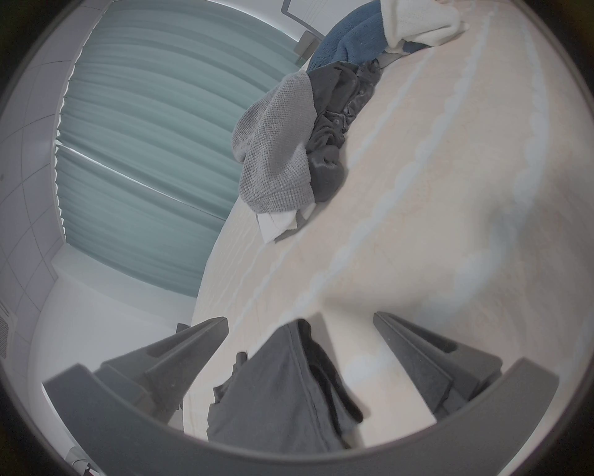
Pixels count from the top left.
The distance from the camera to the point at (246, 356) minus the distance to the point at (401, 276) comes out to 10.8 cm.
The distance from the camera to the point at (215, 126) minus the distance to the point at (308, 246) comes out to 86.7 cm.
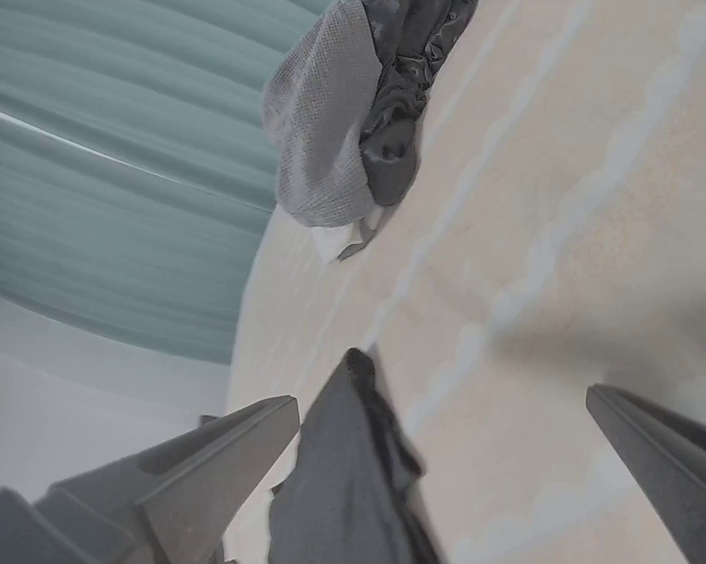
The distance from the camera to the point at (281, 282) minus the distance to the point at (634, 103) comes out to 58.0 cm.
The distance from the camera to the point at (184, 61) minus the distance to the point at (701, 73) comes out to 110.4 cm.
